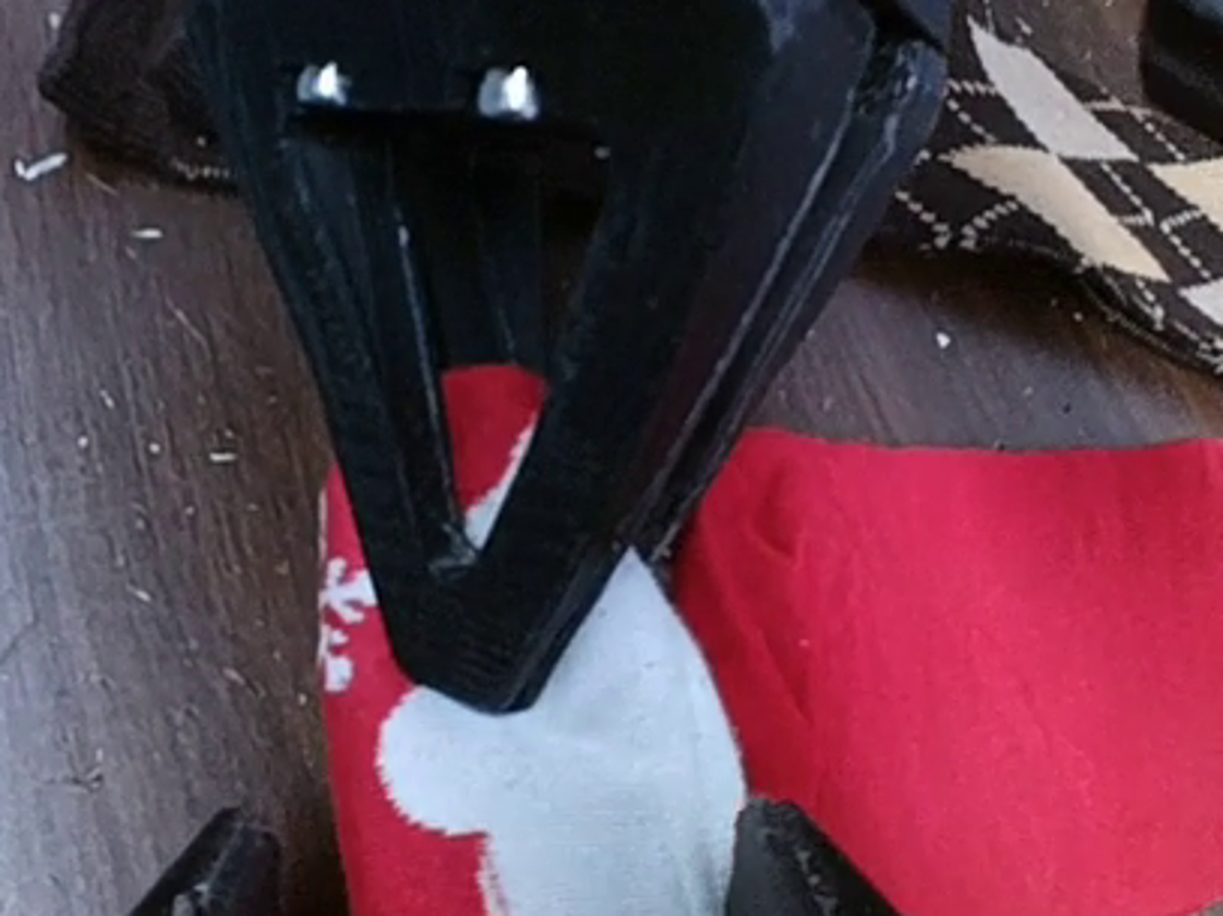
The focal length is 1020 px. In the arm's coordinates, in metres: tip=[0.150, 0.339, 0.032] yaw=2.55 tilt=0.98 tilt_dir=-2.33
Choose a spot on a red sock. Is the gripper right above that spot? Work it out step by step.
Red sock: at (1014, 671)
Where the gripper would land: (508, 858)
Gap right in the image ≈ 0.085 m
Gap up in the image ≈ 0.021 m
Image right, in the arm's axes = (cos(yaw), sin(yaw)) = (cos(2.55), sin(2.55)) = (-0.830, 0.558)
Image up, in the arm's axes = (-sin(yaw), cos(yaw)) = (-0.558, -0.830)
Move = gap right × image right + gap up × image up = 0.085 × (-0.830, 0.558) + 0.021 × (-0.558, -0.830) = (-0.082, 0.030) m
Target = tip + move = (0.150, 0.339) + (-0.082, 0.030) = (0.068, 0.369) m
Length of the move = √((-0.082)² + 0.030²) = 0.087 m
Lined up (within 0.02 m)? 0.087 ≥ 0.02, so no
